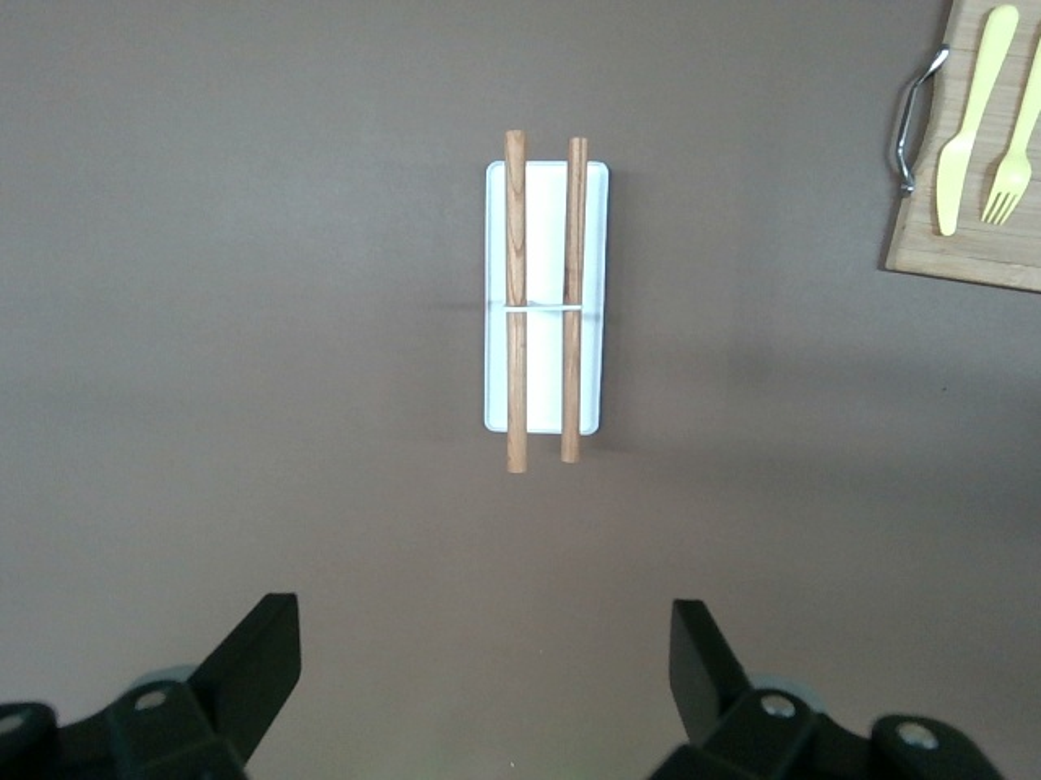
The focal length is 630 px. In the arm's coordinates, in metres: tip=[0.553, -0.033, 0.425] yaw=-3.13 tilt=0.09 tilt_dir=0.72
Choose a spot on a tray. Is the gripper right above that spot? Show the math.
Tray: pixel (545, 291)
Spot straight below the gripper: (546, 396)
Gap right in the image ≈ 0.000 m
Gap up in the image ≈ 0.095 m
Image right, in the arm's axes = (cos(yaw), sin(yaw)) = (cos(-3.13), sin(-3.13)) = (-1.000, -0.012)
Image up, in the arm's axes = (-sin(yaw), cos(yaw)) = (0.012, -1.000)
Move = gap right · image right + gap up · image up = 0.000 · (-1.000, -0.012) + 0.095 · (0.012, -1.000) = (0.001, -0.095) m
Goal = tip + move = (0.553, -0.033) + (0.001, -0.095) = (0.554, -0.128) m
Distance to move = √(0.001² + (-0.095)²) = 0.095 m
Lined up (within 0.02 m)? 0.095 ≥ 0.02, so no
